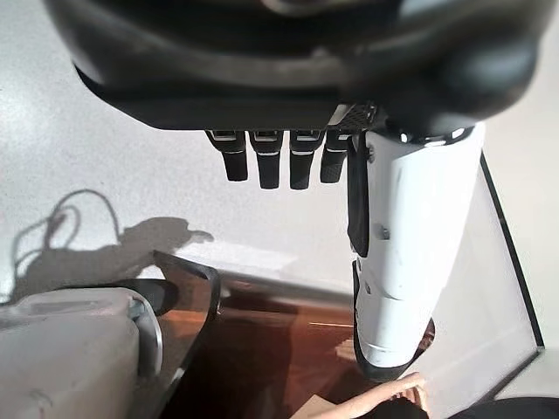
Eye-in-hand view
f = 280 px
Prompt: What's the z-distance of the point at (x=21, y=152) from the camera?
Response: About 434 millimeters.

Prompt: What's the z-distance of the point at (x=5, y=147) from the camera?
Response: About 425 millimeters.

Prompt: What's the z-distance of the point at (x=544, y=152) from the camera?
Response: About 1306 millimeters.

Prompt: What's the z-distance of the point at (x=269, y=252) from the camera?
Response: About 652 millimeters.

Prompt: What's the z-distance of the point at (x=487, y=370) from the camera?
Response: About 1075 millimeters.

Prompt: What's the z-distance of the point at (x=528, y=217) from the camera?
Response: About 1371 millimeters.

